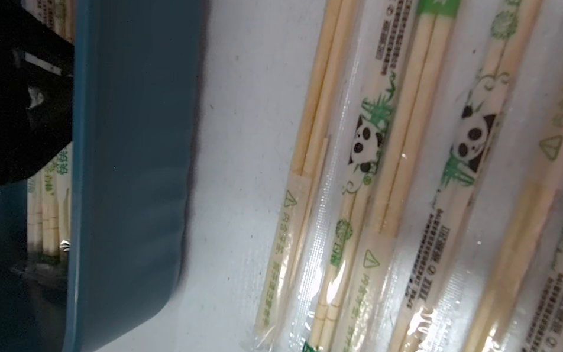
**Question:** How far are the bench seen at 239,89 and point 203,345 from each other? Tell me briefly.
**Answer:** I'd say 124 mm.

**Question:** I wonder if point 133,193 is further away from the camera than point 416,80. Answer yes or no.
**Answer:** yes

**Question:** Point 272,326 is how far from the camera? Tell me briefly.
**Answer:** It's roughly 179 mm from the lens.

**Question:** I'd like to know the distance between point 165,125 and point 133,193. Tell me briefly.
**Answer:** 30 mm

